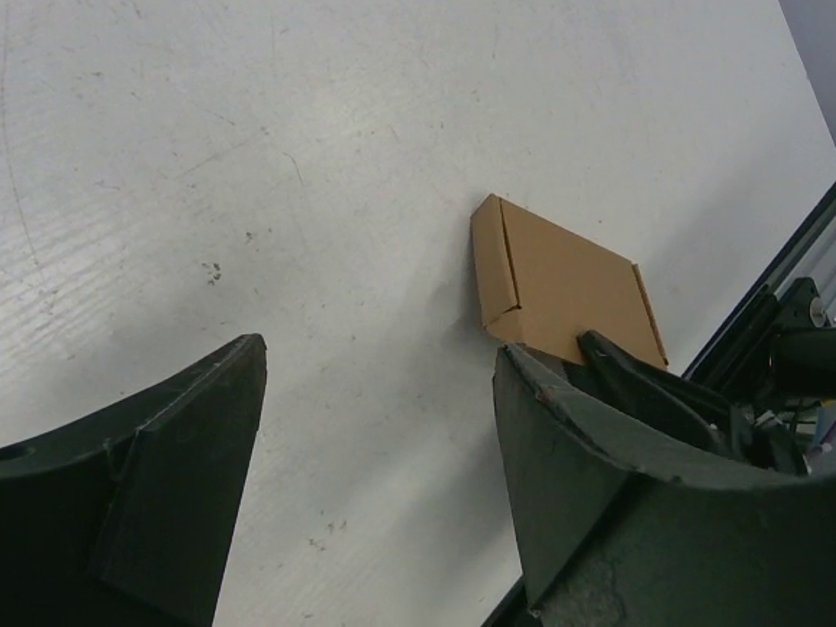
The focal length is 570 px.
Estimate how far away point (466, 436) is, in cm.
34.8
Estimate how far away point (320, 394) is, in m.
0.304
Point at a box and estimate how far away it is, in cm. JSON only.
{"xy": [561, 286], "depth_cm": 32.7}
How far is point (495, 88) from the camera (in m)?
0.379
